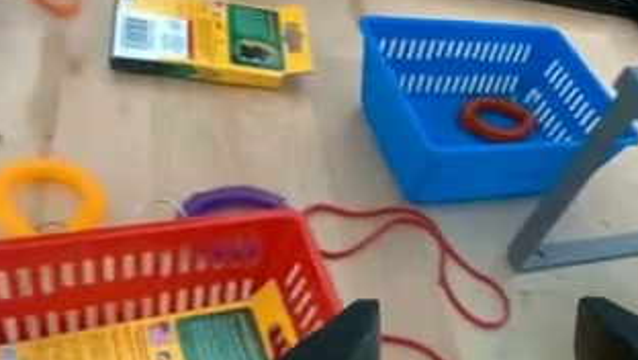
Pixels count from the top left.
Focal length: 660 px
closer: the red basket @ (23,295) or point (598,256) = The red basket @ (23,295)
